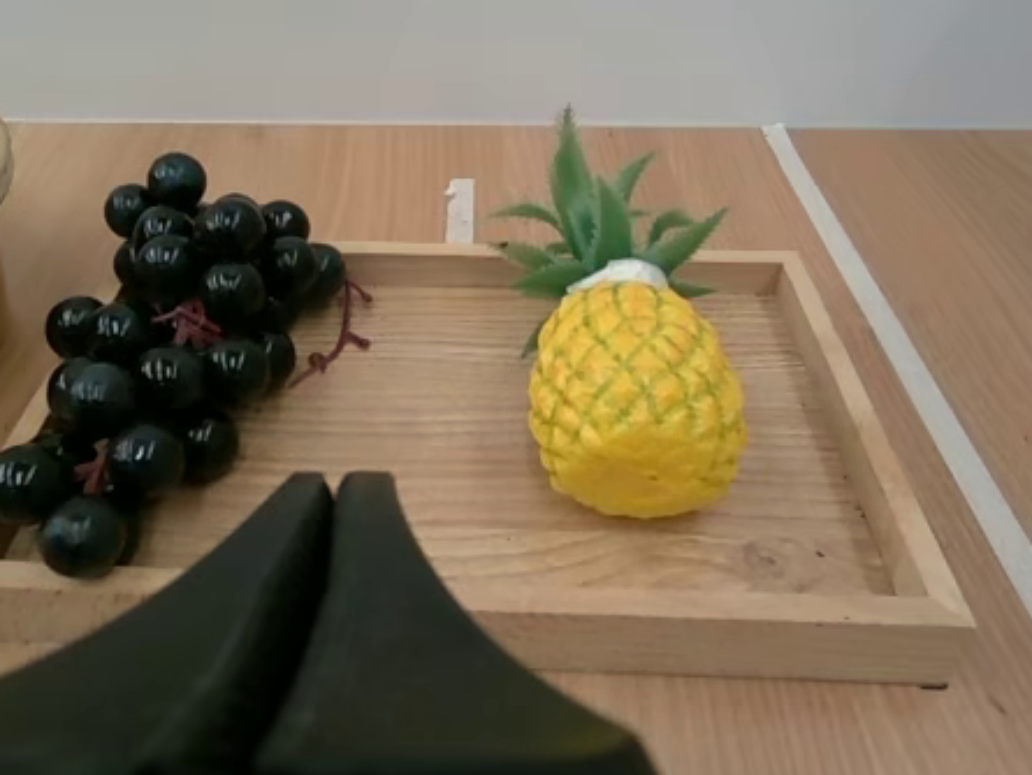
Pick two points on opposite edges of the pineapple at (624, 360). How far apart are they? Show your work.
True size ≈ 10.2 cm
Opposite edges: (607, 180), (639, 515)
Size in the image = √((639 − 607)² + (515 − 180)²) = 337 px
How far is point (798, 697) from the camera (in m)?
0.223
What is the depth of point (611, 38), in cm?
45.1
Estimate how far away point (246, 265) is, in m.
0.289
